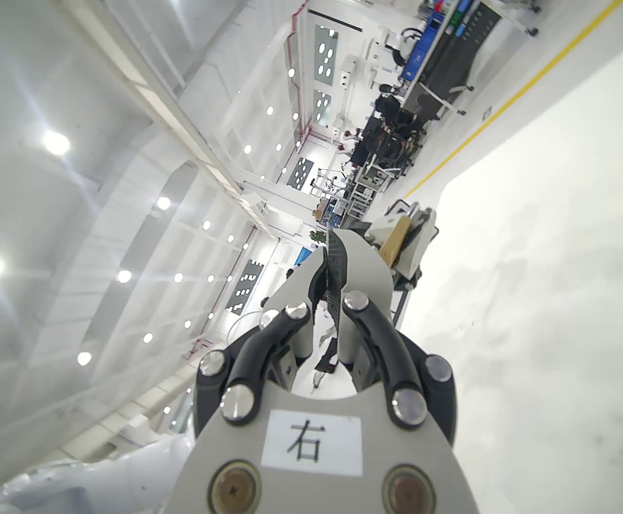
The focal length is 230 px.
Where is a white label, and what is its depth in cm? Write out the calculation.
Location: (302, 441)
Edges: (266, 438), (362, 447)
Apparent size = sqrt((362 - 266)^2 + (447 - 438)^2) = 96 px
Physical size: about 2.1 cm
Depth = focal length * physical size / apparent size = 230 * 2.1 / 96 = 5.0 cm
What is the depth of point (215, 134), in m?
3.908
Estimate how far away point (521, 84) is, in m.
1.782
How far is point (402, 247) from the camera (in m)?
0.173
